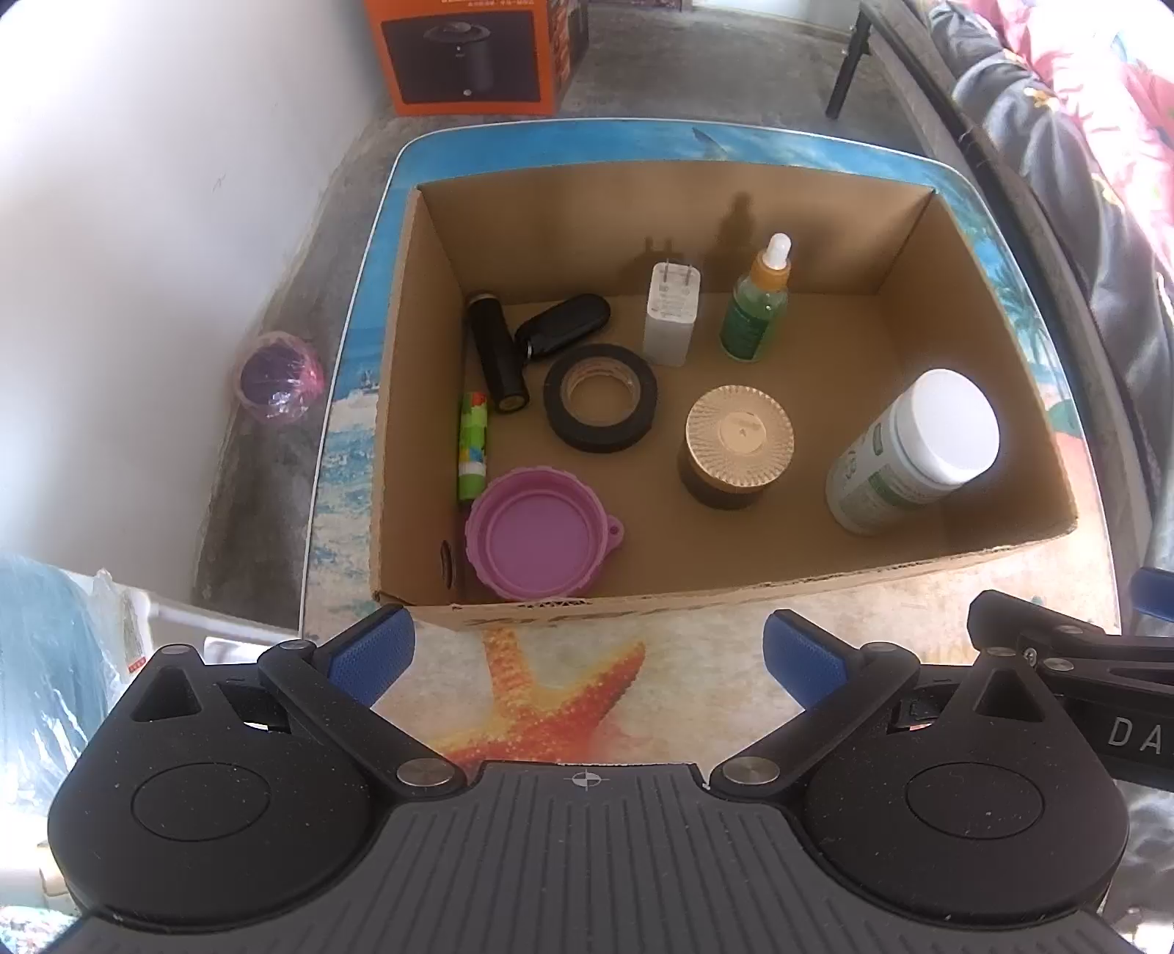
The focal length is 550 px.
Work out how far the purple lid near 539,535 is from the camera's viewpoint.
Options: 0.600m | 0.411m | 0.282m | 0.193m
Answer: 0.282m
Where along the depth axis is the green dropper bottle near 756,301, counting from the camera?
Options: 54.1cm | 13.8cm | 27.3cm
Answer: 27.3cm
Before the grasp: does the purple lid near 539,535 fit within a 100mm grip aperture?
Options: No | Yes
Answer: Yes
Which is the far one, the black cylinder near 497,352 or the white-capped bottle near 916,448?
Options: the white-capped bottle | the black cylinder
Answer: the black cylinder
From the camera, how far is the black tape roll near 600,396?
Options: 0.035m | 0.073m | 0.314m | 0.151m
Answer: 0.314m
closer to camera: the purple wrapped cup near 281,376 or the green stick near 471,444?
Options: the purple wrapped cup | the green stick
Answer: the green stick
